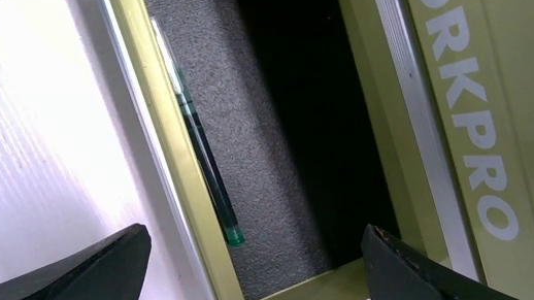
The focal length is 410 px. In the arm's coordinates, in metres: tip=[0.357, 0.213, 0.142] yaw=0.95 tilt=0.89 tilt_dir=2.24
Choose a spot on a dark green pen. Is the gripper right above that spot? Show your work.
Dark green pen: pixel (223, 205)
Going straight down, the gripper lands at: (225, 220)
Offset right in the image ≈ 0.010 m
Offset up in the image ≈ 0.003 m
Image right, in the arm's axes = (cos(yaw), sin(yaw)) = (cos(0.95), sin(0.95)) = (0.582, 0.813)
Image up, in the arm's axes = (-sin(yaw), cos(yaw)) = (-0.813, 0.582)
Move = offset right × image right + offset up × image up = 0.010 × (0.582, 0.813) + 0.003 × (-0.813, 0.582) = (0.003, 0.010) m
Goal = tip + move = (0.357, 0.213) + (0.003, 0.010) = (0.360, 0.223) m
Distance to move = √(0.003² + 0.010²) = 0.010 m
Lined up (within 0.02 m)? 0.010 < 0.02, so yes
